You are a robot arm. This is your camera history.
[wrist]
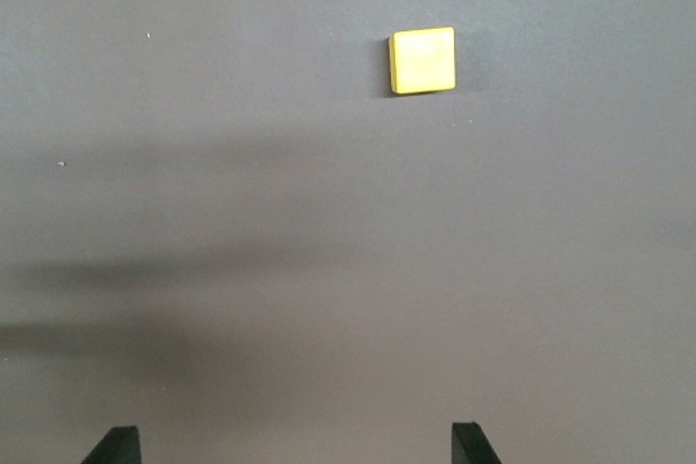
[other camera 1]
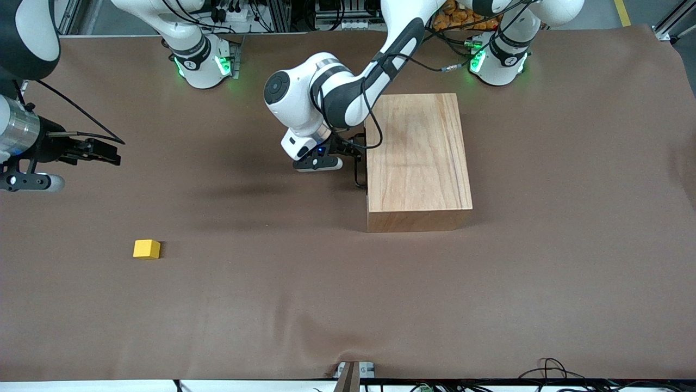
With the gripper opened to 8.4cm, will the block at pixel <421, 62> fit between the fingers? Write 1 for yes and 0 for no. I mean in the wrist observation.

1

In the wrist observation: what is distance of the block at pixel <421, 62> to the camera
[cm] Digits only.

45.5

